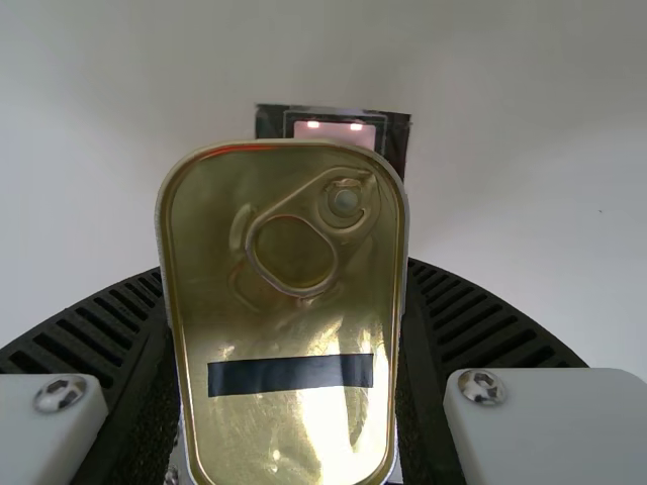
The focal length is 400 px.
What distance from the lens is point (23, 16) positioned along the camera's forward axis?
0.171 metres

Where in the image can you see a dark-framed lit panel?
[336,132]

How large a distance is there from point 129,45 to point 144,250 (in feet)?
0.317

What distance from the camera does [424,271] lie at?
0.344 feet

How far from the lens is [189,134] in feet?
0.604

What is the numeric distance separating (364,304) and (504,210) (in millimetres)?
124

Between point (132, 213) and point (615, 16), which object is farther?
point (132, 213)

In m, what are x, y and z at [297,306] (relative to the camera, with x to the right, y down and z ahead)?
(-0.006, 0.015, 0.090)

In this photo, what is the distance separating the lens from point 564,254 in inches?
7.46

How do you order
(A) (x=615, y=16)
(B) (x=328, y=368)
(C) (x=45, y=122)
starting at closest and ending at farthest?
(B) (x=328, y=368) → (A) (x=615, y=16) → (C) (x=45, y=122)

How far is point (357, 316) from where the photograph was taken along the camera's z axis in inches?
3.59

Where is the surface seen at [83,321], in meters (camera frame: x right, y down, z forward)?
(-0.051, 0.017, 0.083)

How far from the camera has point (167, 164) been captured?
190mm

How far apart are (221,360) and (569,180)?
0.170 m

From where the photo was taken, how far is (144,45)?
172mm

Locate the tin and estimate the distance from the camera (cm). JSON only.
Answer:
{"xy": [288, 327], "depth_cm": 9.0}

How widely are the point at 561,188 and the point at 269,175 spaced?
0.154 metres

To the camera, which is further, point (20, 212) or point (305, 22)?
point (20, 212)

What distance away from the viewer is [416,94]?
171 millimetres
